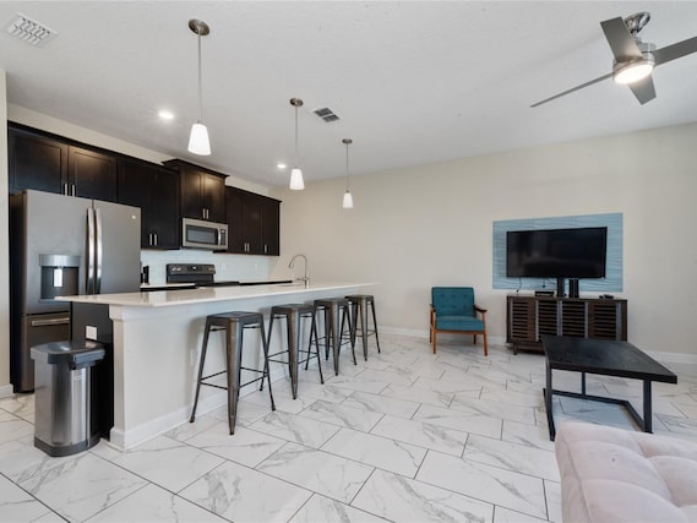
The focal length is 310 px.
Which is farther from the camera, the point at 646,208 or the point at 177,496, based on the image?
the point at 646,208

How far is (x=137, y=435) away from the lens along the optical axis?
79.3 inches

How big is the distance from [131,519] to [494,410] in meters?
2.31

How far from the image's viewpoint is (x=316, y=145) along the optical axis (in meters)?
4.16

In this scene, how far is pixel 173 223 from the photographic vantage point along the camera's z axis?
4471 mm

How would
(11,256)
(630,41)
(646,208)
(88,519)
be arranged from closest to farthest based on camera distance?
1. (88,519)
2. (630,41)
3. (11,256)
4. (646,208)

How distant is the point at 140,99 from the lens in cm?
312

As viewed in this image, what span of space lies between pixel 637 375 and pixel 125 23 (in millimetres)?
3995

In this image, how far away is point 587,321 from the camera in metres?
3.56

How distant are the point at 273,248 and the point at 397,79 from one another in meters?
4.25

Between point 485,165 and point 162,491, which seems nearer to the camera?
point 162,491

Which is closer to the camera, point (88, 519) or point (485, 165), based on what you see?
point (88, 519)

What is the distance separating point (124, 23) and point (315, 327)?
9.04 ft

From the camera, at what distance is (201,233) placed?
4.77 metres

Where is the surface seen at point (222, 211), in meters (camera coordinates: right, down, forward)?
(-2.03, -0.82, 5.16)

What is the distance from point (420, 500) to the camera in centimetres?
148

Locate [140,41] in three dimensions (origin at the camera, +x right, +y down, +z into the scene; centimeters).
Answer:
(-149, -159, 232)

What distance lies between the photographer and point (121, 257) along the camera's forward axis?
3.32 metres

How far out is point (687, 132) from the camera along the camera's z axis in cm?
340

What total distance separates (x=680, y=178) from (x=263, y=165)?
5.53m

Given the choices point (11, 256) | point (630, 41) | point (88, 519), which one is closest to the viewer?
point (88, 519)

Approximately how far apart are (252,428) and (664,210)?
4945 mm

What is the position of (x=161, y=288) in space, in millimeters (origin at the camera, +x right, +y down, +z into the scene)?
(-2307, 334, 3984)
